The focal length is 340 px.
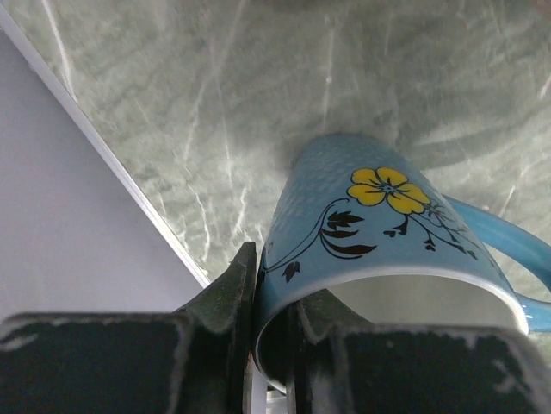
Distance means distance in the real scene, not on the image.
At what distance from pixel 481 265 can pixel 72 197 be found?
212 millimetres

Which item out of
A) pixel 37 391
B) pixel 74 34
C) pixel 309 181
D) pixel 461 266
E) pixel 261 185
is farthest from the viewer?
pixel 261 185

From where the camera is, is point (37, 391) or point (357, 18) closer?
point (37, 391)

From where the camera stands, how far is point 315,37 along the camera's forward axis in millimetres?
147

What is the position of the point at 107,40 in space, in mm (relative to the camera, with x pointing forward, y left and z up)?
(154, 77, 78)

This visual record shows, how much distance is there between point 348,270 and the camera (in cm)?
8.1

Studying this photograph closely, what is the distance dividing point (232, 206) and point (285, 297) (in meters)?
0.12

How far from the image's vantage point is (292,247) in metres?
0.10

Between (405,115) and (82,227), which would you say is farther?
(82,227)

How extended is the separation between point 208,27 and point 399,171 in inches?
4.07

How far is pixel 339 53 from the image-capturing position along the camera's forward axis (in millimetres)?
151

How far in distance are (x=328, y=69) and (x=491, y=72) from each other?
7.3 centimetres

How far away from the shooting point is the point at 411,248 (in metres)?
0.08

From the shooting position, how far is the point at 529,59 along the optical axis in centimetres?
14.7

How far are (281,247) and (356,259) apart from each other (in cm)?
2.8

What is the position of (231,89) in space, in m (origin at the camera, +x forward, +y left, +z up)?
(0.163, 0.021, 0.058)

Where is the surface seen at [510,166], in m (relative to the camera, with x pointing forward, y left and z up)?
(0.177, -0.125, 0.023)

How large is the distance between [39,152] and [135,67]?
81 millimetres

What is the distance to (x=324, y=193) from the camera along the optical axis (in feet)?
0.36

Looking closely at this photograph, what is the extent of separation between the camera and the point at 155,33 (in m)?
0.15

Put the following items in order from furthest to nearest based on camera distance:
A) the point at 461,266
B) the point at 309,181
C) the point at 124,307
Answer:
1. the point at 124,307
2. the point at 309,181
3. the point at 461,266

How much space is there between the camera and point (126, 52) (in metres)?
0.16

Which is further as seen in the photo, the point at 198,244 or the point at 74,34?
the point at 198,244
